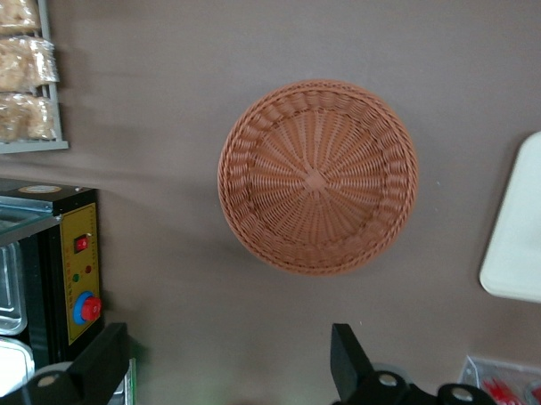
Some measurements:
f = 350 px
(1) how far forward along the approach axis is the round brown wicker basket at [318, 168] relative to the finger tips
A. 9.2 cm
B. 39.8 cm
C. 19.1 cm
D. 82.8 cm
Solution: B. 39.8 cm
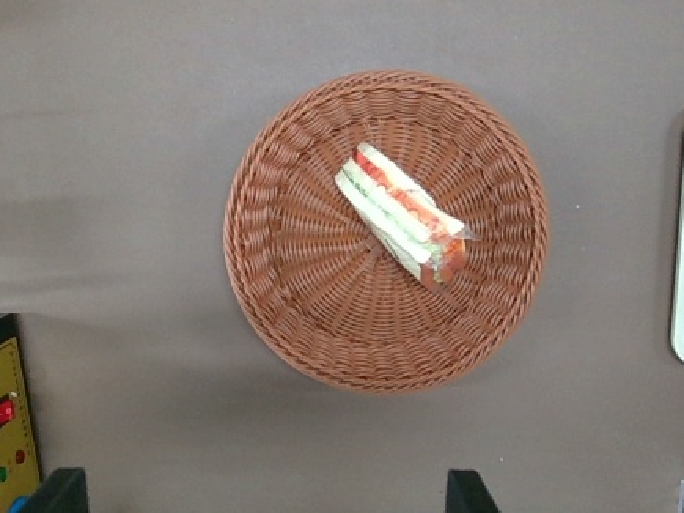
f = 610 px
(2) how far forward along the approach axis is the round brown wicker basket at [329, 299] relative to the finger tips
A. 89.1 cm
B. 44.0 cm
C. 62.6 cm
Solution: B. 44.0 cm
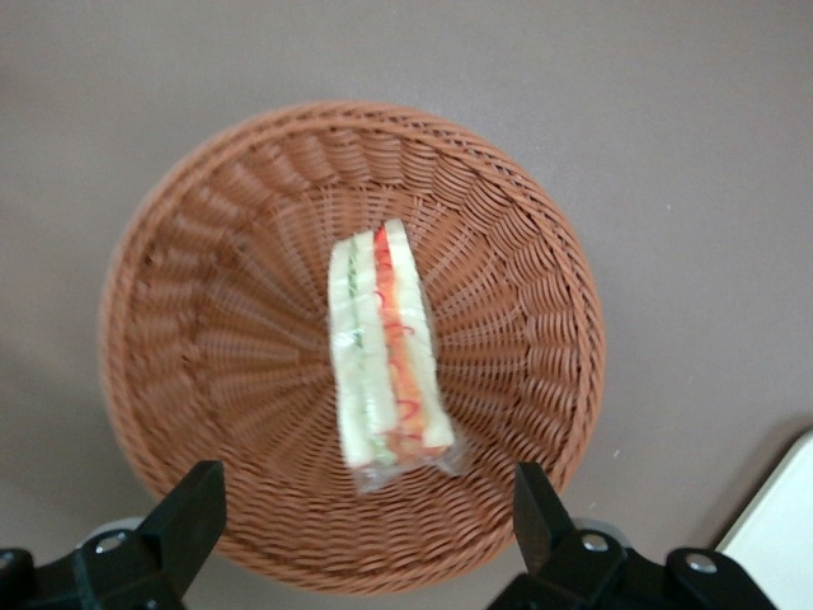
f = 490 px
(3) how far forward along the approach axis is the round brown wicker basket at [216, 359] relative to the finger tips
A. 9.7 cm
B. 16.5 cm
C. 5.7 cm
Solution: B. 16.5 cm
